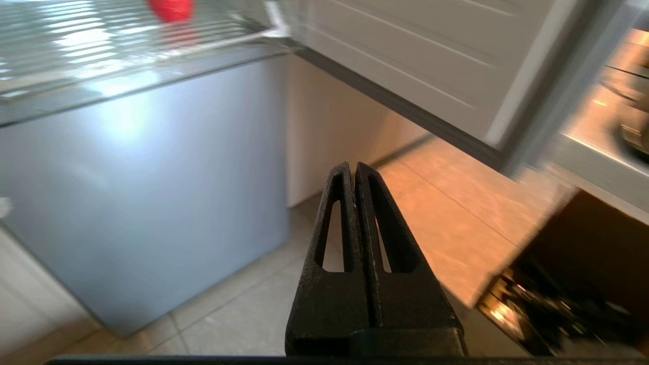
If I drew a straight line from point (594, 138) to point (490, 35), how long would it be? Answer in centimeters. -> About 20.1 cm.
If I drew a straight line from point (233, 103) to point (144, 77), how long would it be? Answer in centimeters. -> About 17.7 cm.
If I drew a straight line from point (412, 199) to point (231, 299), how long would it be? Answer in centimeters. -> About 81.8 cm.
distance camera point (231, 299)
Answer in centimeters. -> Around 105.8 cm.
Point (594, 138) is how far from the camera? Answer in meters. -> I'd estimate 0.398 m.
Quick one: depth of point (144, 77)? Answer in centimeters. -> Depth: 56.0 cm.
